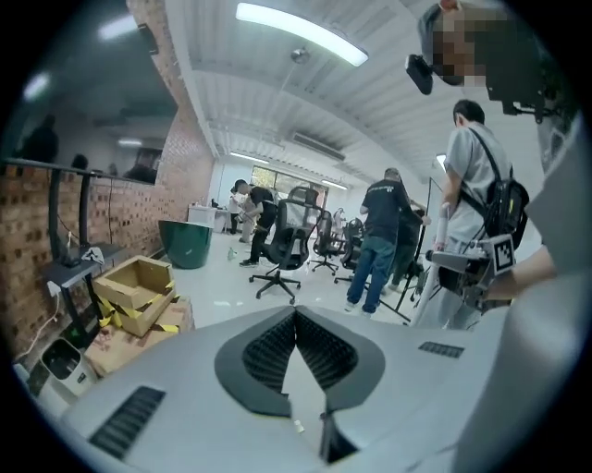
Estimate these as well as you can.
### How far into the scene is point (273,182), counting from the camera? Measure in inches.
Maybe 189.7 in.

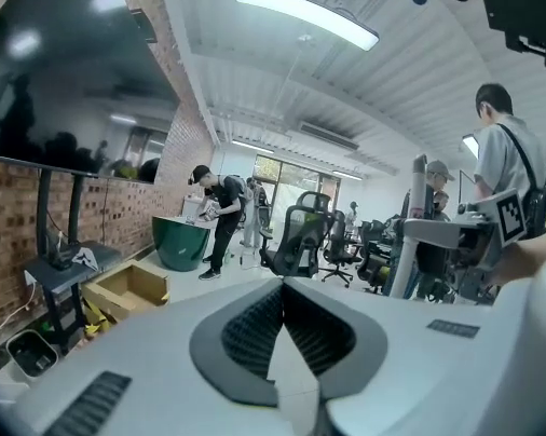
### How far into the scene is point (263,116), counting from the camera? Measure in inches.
Maybe 130.3 in.

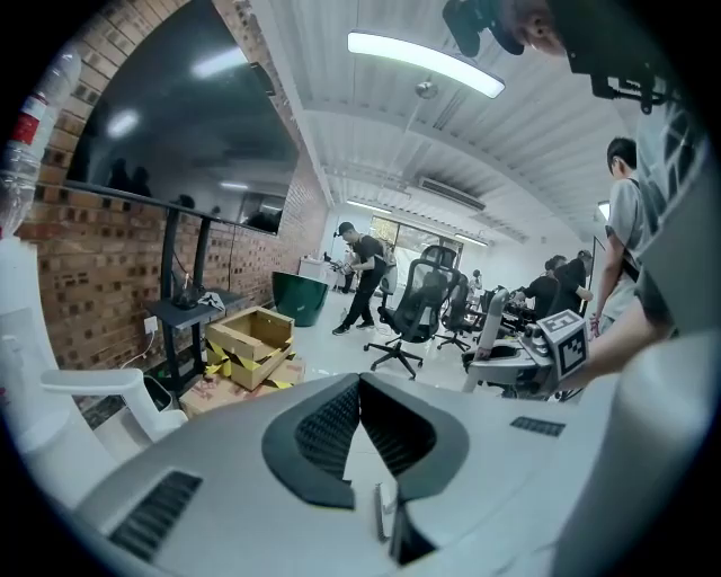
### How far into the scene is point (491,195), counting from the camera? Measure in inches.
Maybe 113.6 in.

